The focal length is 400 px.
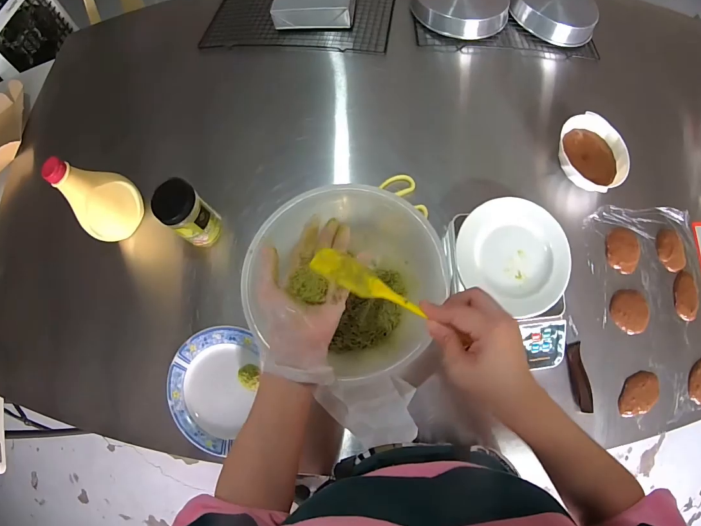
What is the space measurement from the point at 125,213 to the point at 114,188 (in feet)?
0.19

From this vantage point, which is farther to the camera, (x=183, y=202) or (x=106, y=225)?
(x=106, y=225)

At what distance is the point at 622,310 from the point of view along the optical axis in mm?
509

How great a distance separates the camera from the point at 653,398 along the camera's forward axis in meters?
0.47

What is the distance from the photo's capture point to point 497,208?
1.662 ft

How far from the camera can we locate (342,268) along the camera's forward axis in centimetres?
34.1

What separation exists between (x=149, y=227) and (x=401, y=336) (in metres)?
0.48

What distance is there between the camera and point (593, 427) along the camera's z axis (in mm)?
472

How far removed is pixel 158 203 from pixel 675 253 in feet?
2.75

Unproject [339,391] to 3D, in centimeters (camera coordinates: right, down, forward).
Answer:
(-1.4, 17.0, 50.4)

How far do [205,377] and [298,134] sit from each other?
1613 mm

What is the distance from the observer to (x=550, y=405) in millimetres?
285

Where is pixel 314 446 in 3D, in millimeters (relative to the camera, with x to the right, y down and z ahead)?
(-57, 306, 609)

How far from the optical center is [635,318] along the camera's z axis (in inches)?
19.79

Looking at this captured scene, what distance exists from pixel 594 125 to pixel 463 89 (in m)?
0.34

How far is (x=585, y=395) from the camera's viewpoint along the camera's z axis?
47.2cm

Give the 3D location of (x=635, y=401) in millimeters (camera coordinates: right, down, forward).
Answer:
(441, 223, 468)

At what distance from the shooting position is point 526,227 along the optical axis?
49.7 cm

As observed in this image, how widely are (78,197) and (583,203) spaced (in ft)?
2.62
